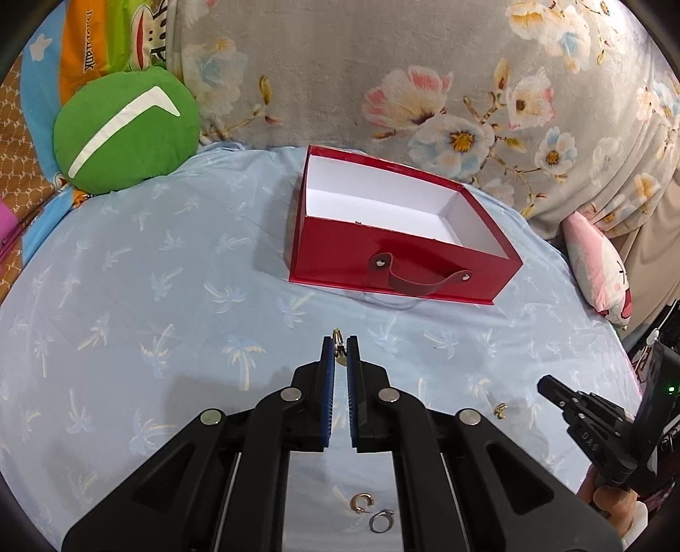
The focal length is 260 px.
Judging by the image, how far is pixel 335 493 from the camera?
0.511ft

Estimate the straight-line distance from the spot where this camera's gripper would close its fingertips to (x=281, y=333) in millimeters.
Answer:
142

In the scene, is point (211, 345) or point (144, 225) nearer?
point (211, 345)

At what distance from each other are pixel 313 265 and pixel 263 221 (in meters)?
0.138

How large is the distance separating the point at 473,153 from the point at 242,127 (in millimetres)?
581

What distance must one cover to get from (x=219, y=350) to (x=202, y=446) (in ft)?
0.645

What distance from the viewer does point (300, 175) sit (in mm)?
490

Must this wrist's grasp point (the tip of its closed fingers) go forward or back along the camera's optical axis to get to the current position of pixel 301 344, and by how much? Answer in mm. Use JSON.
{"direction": "forward", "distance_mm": 124}

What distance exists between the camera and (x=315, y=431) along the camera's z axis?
0.062 metres

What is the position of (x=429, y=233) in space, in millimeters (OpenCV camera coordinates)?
(173, -80, 478)

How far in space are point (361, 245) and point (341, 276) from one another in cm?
5.2

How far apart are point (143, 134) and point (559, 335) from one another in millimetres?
922

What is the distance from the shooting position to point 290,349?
0.810 feet

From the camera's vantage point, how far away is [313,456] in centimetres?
17.7

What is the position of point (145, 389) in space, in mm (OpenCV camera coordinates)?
(-174, 102, 170)

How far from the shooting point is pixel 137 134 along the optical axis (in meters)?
0.342

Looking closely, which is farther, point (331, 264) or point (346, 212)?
point (346, 212)

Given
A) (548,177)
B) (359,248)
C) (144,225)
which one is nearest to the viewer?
(359,248)

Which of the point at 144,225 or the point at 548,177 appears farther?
the point at 548,177

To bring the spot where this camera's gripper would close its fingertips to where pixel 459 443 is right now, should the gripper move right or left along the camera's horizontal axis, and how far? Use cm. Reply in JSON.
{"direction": "right", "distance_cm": 3.1}

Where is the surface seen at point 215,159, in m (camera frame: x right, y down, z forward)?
(-0.269, -0.252, 0.478)

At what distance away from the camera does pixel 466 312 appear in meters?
0.350

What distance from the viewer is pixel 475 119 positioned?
478mm

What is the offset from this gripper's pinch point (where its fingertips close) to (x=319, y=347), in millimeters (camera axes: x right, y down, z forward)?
(-20, 38, 126)

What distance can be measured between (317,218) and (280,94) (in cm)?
40.6

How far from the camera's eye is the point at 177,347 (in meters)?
0.210

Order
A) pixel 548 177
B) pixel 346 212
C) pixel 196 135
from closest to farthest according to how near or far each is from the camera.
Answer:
pixel 346 212
pixel 196 135
pixel 548 177
